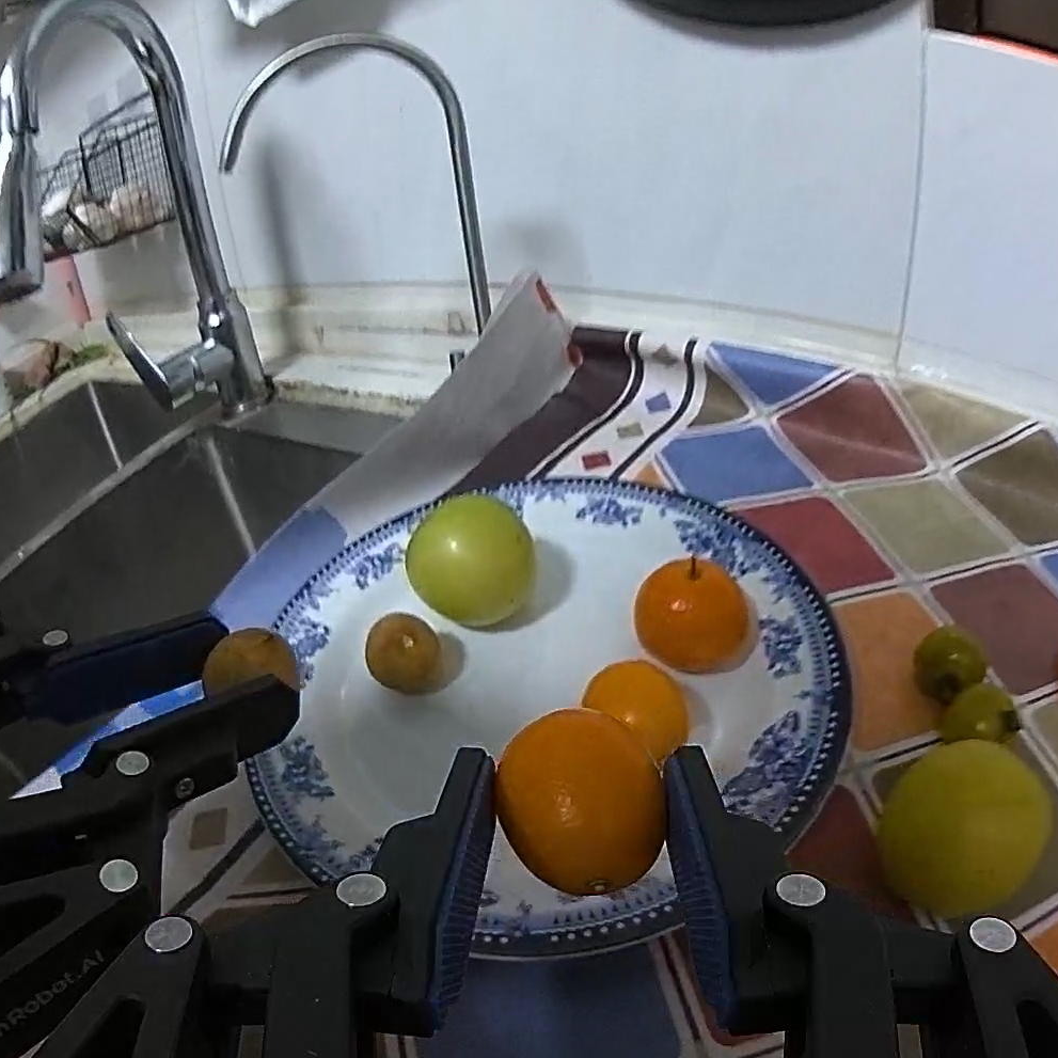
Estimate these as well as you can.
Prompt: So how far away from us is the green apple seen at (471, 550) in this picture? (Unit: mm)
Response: Depth: 234 mm.

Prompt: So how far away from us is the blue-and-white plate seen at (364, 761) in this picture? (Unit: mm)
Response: Depth: 211 mm.

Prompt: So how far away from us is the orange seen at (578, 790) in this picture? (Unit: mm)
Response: Depth: 105 mm.

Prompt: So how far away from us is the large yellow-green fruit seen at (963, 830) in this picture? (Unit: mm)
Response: Depth: 139 mm.

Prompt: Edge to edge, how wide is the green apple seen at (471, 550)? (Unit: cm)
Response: About 4.8 cm.

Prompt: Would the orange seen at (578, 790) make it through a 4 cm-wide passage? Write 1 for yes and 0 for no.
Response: 1

